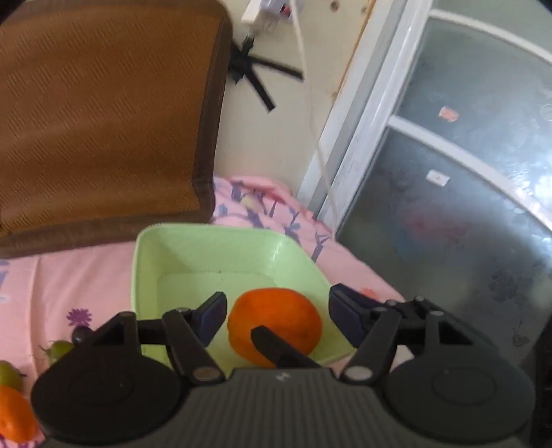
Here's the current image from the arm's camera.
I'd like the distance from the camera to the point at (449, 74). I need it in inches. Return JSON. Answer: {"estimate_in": 12.8}
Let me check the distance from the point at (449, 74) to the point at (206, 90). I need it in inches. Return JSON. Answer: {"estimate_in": 16.7}
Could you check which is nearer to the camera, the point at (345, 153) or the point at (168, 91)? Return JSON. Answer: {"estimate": "point at (168, 91)"}
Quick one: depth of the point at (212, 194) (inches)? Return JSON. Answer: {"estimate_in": 16.0}
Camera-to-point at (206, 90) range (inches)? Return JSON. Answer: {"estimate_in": 12.1}
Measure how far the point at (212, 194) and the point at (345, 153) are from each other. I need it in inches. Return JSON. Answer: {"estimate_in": 12.2}
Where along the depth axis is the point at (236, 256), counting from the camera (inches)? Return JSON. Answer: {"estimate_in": 11.4}
